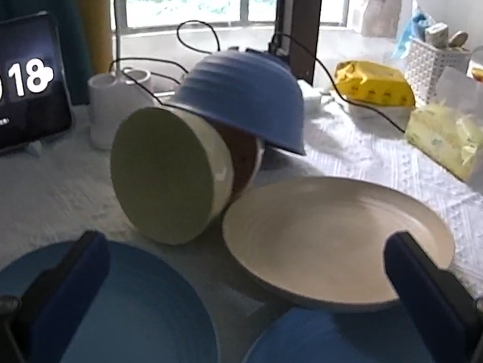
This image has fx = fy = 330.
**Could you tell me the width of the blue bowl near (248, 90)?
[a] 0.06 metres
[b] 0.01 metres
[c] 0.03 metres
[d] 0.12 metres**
d

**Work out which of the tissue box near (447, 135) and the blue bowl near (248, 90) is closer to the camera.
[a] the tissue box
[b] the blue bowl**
b

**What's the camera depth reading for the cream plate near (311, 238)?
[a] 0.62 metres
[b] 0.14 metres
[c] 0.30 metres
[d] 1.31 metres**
c

